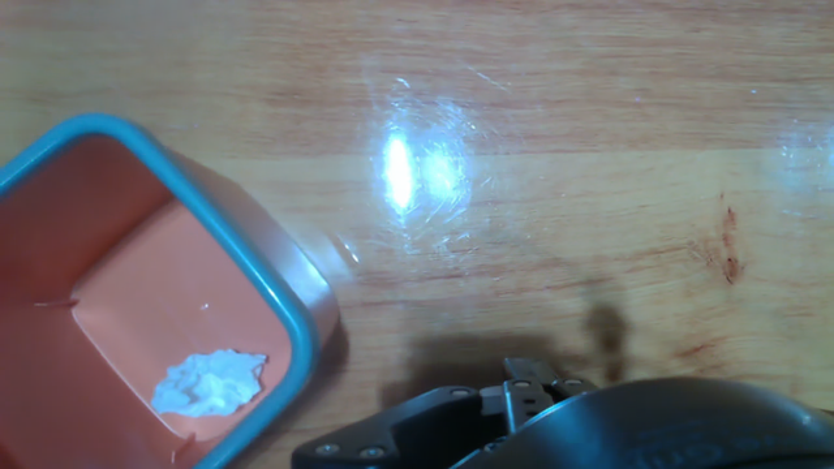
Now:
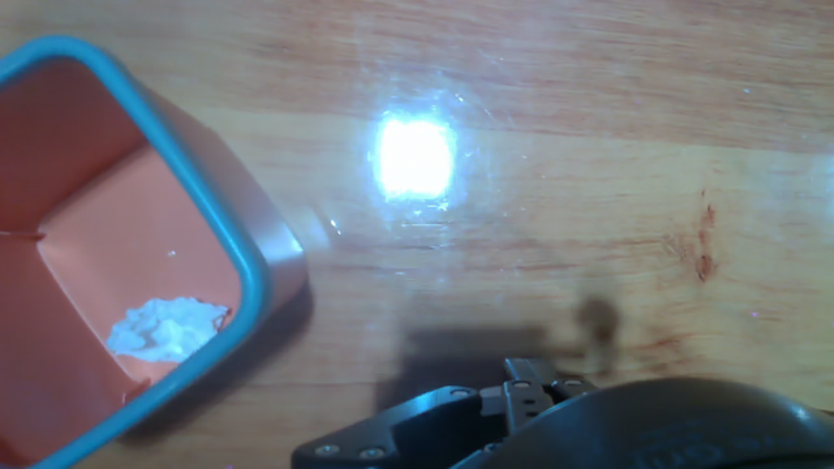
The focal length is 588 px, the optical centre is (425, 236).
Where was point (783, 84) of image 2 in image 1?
[789, 81]
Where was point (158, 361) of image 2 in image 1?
[202, 416]
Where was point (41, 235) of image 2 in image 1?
[74, 301]
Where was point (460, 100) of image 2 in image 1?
[473, 128]
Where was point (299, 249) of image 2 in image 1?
[328, 289]
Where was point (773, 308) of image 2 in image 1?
[804, 303]
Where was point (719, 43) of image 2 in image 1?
[722, 48]
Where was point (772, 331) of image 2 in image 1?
[805, 326]
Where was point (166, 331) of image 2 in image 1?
[207, 385]
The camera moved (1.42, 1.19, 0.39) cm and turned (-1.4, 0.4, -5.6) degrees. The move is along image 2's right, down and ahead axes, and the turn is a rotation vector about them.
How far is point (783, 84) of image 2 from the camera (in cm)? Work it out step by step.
In image 1: (789, 81)
Lens distortion: small
Without the rotation = (789, 81) rotated by (1.4, -0.4, 5.6) degrees = (800, 103)
Shift in y = 103 − 84 = 19 px
Pixels from centre = 103 − 236 = -133 px
Depth = (focal length × move down − pixels from centre × move ahead) / shift = (588 × 1.19 − (-133) × 0.39) / 19 = (699.72 − (-51.87)) / 19 = 751.59 / 19 = 39.6 cm
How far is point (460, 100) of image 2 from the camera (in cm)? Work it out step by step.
In image 1: (473, 128)
Lens distortion: small
Without the rotation = (473, 128) rotated by (1.4, -0.4, 5.6) degrees = (480, 118)
Shift in x = 480 − 460 = 20 px
Pixels from centre = 480 − 425 = 55 px
Depth = (focal length × move right − pixels from centre × move ahead) / shift = (588 × 1.42 − 55 × 0.39) / 20 = (834.96 − 21.45) / 20 = 813.51 / 20 = 40.7 cm
